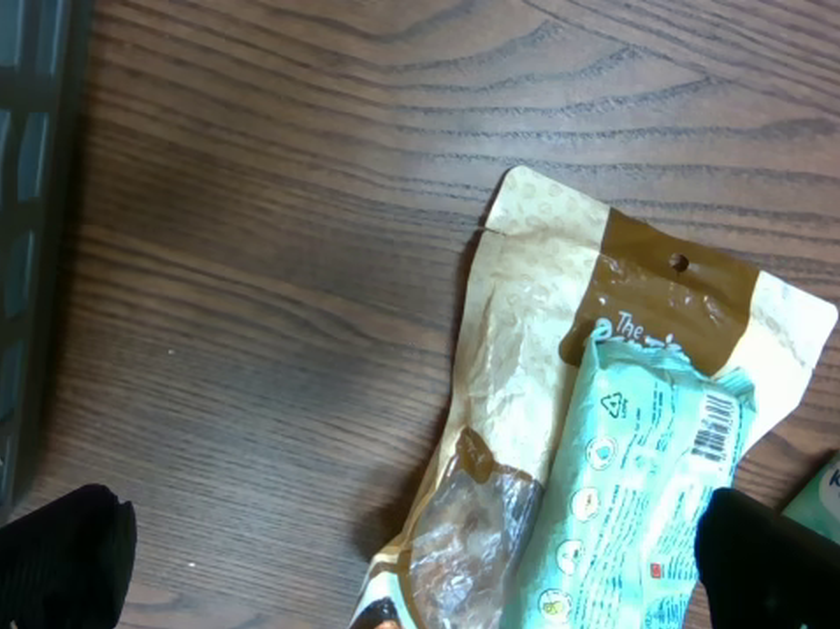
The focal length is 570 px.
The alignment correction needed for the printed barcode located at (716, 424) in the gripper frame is 12.1 cm to the right and 5.8 cm down.
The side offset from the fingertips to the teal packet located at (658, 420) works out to 9.5 cm to the right.
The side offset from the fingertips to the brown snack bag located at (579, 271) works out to 6.9 cm to the right.
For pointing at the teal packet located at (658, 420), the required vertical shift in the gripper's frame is down.
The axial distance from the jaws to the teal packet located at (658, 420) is 9.8 cm.
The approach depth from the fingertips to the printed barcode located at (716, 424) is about 10.4 cm.
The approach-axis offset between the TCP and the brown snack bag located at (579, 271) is 13.0 cm.
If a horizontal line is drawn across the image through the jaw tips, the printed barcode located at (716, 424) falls above it.
